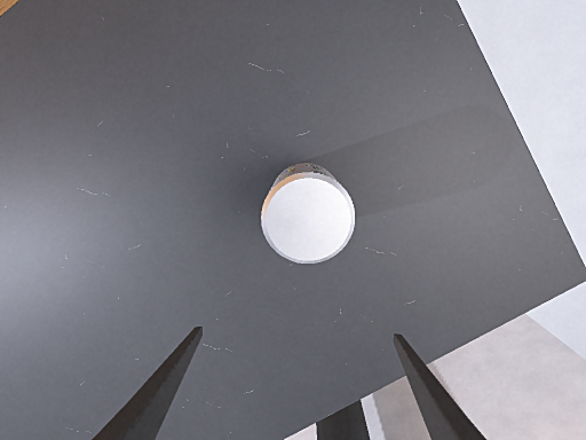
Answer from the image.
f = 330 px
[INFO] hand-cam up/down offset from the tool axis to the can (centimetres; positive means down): -3.5
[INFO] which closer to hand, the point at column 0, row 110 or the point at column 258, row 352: point at column 258, row 352
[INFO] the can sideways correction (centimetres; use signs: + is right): 0.6
